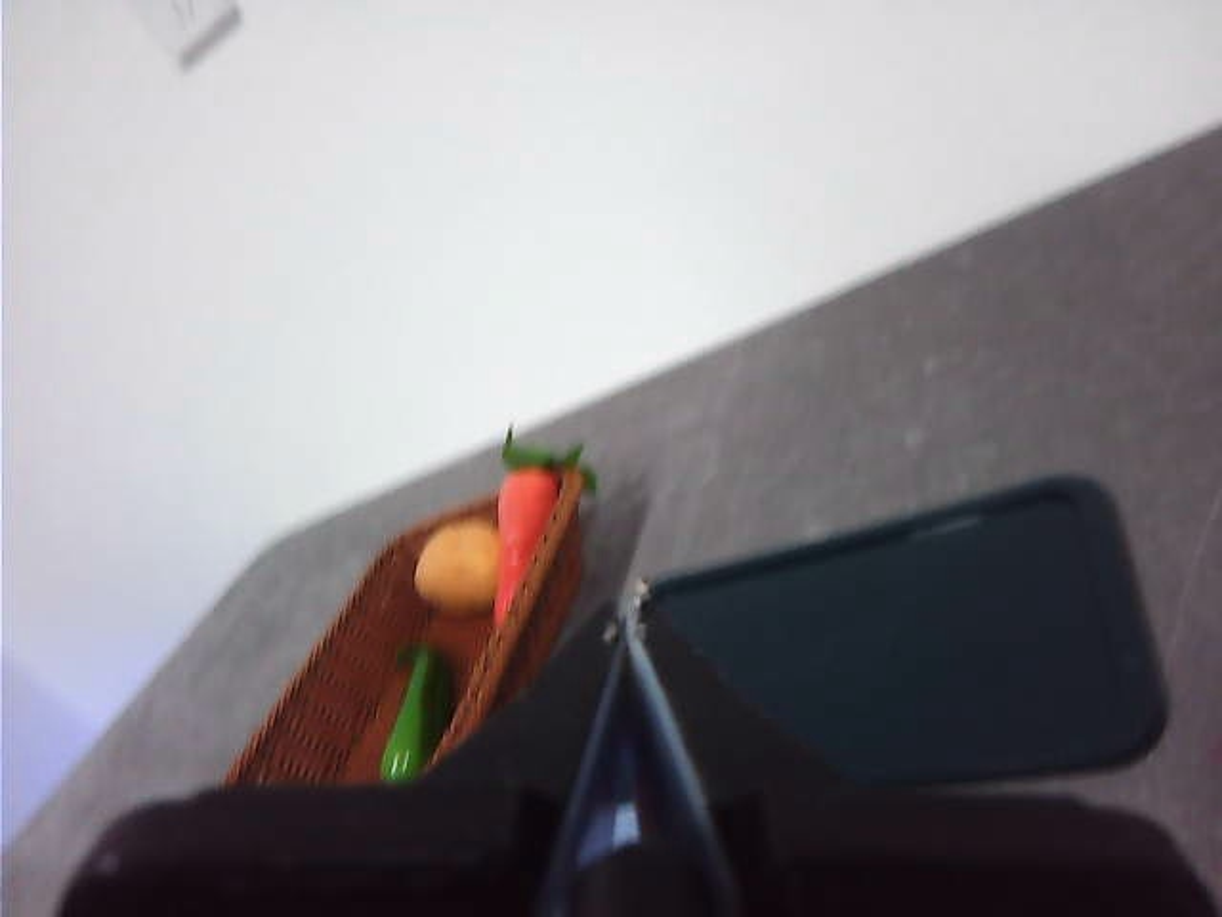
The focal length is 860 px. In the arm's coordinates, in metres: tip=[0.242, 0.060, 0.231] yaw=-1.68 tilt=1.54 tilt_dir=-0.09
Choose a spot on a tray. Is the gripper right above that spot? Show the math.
Tray: pixel (917, 633)
Where the gripper would land: below the picture
Error right in the picture ≈ 0.045 m
Error up in the picture ≈ 0.219 m
Picture right, in the arm's axes = (cos(yaw), sin(yaw)) = (cos(-1.68), sin(-1.68)) = (-0.109, -0.994)
Picture up, in the arm's axes = (-sin(yaw), cos(yaw)) = (0.994, -0.109)
Move = error right · picture right + error up · picture up = 0.045 · (-0.109, -0.994) + 0.219 · (0.994, -0.109) = (0.213, -0.069) m
Target = tip + move = (0.242, 0.060) + (0.213, -0.069) = (0.455, -0.009) m
Distance to move = √(0.213² + (-0.069)²) = 0.224 m
Lined up (within 0.02 m)? 0.224 ≥ 0.02, so no
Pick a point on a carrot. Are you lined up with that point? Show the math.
Carrot: pixel (520, 526)
Where the gripper would land: below the picture
Error right in the picture ≈ -0.151 m
Error up in the picture ≈ 0.385 m
Picture right, in the arm's axes = (cos(yaw), sin(yaw)) = (cos(-1.68), sin(-1.68)) = (-0.109, -0.994)
Picture up, in the arm's axes = (-sin(yaw), cos(yaw)) = (0.994, -0.109)
Move = error right · picture right + error up · picture up = -0.151 · (-0.109, -0.994) + 0.385 · (0.994, -0.109) = (0.399, 0.108) m
Target = tip + move = (0.242, 0.060) + (0.399, 0.108) = (0.641, 0.168) m
Distance to move = √(0.399² + 0.108²) = 0.413 m
Lined up (within 0.02 m)? 0.413 ≥ 0.02, so no
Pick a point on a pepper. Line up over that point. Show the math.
Pepper: pixel (411, 717)
Where the gripper would land: below the picture
Error right in the picture ≈ -0.229 m
Error up in the picture ≈ 0.279 m
Picture right, in the arm's axes = (cos(yaw), sin(yaw)) = (cos(-1.68), sin(-1.68)) = (-0.109, -0.994)
Picture up, in the arm's axes = (-sin(yaw), cos(yaw)) = (0.994, -0.109)
Move = error right · picture right + error up · picture up = -0.229 · (-0.109, -0.994) + 0.279 · (0.994, -0.109) = (0.302, 0.197) m
Target = tip + move = (0.242, 0.060) + (0.302, 0.197) = (0.544, 0.257) m
Distance to move = √(0.302² + 0.197²) = 0.361 m
Lined up to begin with (within 0.02 m)? 0.361 ≥ 0.02, so no
